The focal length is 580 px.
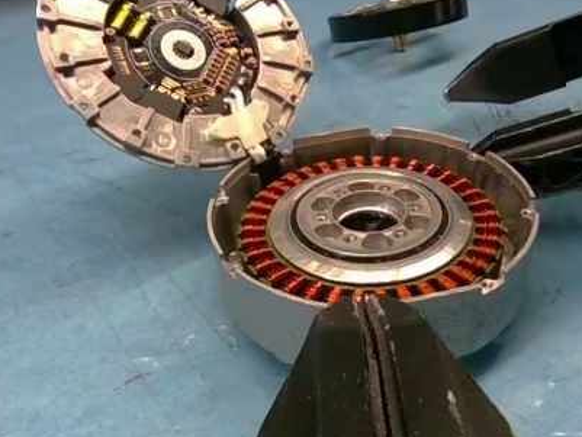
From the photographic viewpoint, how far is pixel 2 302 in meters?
0.19

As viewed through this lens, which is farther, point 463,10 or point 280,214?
point 463,10

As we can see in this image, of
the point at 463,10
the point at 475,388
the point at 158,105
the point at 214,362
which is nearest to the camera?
the point at 475,388

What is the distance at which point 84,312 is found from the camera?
0.19 metres

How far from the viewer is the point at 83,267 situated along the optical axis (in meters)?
0.20

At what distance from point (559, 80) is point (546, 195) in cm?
6.0

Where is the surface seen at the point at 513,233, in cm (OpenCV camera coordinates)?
(6.7, 0.5, 16.9)

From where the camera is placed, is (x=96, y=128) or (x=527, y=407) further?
(x=96, y=128)

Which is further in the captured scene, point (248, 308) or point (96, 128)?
point (96, 128)

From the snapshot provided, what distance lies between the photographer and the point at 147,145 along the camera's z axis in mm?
185

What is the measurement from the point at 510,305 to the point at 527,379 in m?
0.03

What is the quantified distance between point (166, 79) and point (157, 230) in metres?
0.06

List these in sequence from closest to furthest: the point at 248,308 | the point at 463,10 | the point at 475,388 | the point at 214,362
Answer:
the point at 475,388 < the point at 248,308 < the point at 214,362 < the point at 463,10

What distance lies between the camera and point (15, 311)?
0.19 m

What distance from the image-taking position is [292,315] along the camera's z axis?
5.30 inches

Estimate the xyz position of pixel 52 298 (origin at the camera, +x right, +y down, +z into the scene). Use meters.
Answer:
(-0.080, 0.027, 0.194)

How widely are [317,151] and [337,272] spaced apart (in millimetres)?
63

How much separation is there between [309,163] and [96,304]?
8.7cm

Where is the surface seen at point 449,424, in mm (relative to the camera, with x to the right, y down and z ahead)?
(18, 24, 65)

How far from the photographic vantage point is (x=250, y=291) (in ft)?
0.46

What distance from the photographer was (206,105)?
201mm

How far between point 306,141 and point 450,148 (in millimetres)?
50

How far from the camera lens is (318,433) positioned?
0.07 metres
